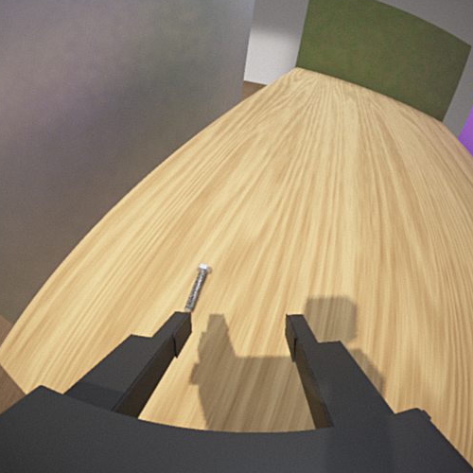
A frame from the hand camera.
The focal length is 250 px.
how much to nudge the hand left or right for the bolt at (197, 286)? 4.6 cm to the left, roughly.
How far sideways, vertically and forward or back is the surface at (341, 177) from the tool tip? Approximately 17.4 cm to the right, 15.7 cm up and 28.0 cm forward.
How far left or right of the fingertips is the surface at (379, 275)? Roughly 17.4 cm to the right.
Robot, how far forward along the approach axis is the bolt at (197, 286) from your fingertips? Around 7.8 cm forward.
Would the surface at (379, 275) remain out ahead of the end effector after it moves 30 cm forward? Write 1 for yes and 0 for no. 0
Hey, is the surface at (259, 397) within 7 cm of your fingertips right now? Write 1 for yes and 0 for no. 0
